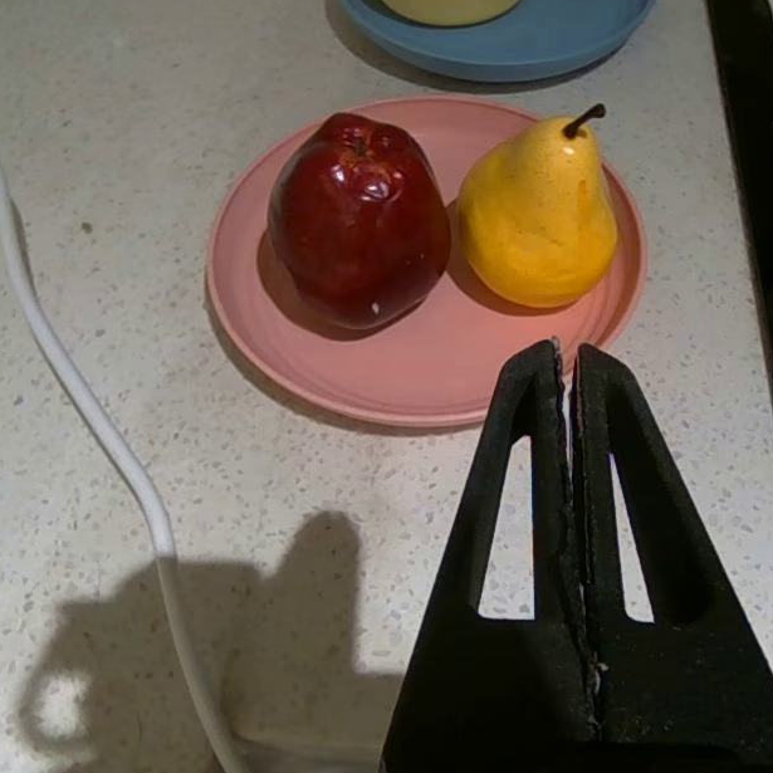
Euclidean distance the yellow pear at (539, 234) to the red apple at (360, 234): 7.5 cm.
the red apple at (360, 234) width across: 7.8 cm.
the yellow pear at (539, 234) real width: 6.4 cm.
